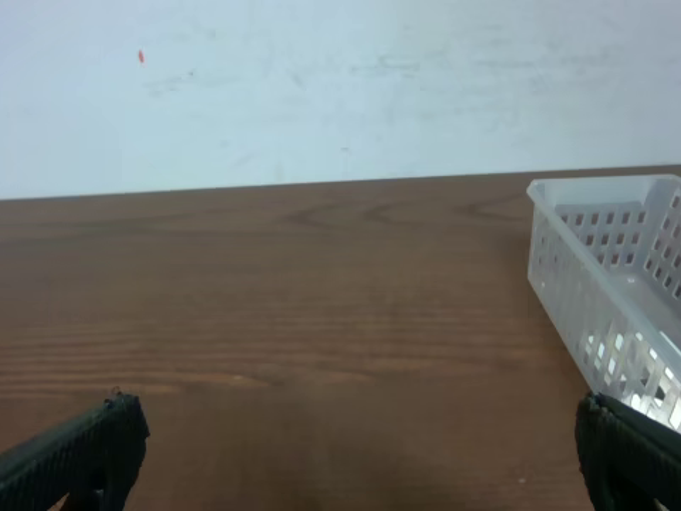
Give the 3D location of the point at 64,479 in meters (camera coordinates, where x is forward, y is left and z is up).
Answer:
(0.073, 0.043, -0.035)

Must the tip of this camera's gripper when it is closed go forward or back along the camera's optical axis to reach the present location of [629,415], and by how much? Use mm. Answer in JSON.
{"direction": "back", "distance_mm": 17}

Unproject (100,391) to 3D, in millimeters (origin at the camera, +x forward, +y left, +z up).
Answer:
(324, 167, -94)

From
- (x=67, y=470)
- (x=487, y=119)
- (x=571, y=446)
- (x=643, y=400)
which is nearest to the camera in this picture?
(x=67, y=470)

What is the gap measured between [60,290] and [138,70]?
0.876 ft

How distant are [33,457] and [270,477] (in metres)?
0.218

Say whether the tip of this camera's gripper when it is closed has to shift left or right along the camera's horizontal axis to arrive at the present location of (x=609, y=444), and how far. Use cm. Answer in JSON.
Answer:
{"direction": "right", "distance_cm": 4.7}

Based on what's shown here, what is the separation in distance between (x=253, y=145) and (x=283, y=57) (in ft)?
0.372

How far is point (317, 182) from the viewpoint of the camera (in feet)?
2.013

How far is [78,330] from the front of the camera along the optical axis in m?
0.383

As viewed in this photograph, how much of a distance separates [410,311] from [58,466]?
326 mm

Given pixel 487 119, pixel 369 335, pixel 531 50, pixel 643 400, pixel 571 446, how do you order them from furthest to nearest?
pixel 487 119
pixel 531 50
pixel 369 335
pixel 571 446
pixel 643 400

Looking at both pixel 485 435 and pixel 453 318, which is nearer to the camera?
pixel 485 435

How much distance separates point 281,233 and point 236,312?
0.452 feet

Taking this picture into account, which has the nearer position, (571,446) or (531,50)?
(571,446)

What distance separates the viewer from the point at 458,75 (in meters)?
0.542

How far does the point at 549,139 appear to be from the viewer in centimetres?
58.7

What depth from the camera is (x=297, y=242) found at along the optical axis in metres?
0.486

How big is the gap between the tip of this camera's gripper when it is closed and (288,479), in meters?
0.192

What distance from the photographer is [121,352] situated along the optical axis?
35.7cm

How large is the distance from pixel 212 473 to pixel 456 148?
47.5 centimetres

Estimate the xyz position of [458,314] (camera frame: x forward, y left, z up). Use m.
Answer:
(0.376, -0.098, -0.048)

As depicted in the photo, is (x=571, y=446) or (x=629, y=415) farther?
(x=571, y=446)

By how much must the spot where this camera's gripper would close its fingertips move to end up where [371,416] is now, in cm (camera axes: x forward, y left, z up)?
(19.9, -1.8, -6.9)

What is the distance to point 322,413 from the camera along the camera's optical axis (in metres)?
0.298

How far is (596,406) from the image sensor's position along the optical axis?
0.086 m

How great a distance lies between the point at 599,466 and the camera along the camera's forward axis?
0.277 feet
